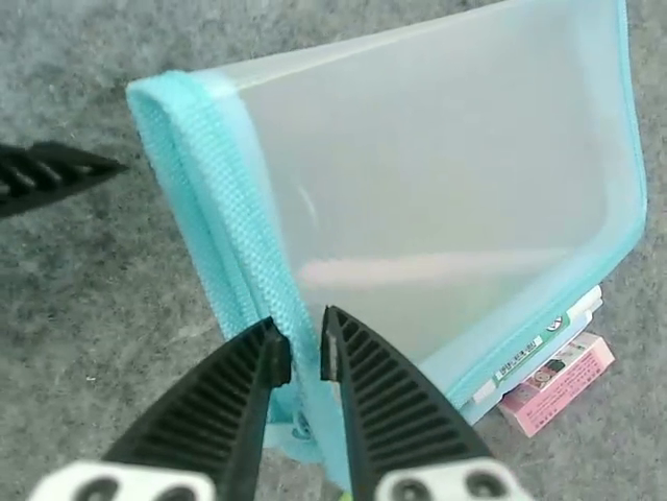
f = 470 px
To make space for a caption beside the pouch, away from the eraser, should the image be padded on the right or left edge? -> left
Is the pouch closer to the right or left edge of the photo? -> right
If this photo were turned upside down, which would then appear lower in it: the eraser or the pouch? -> the pouch
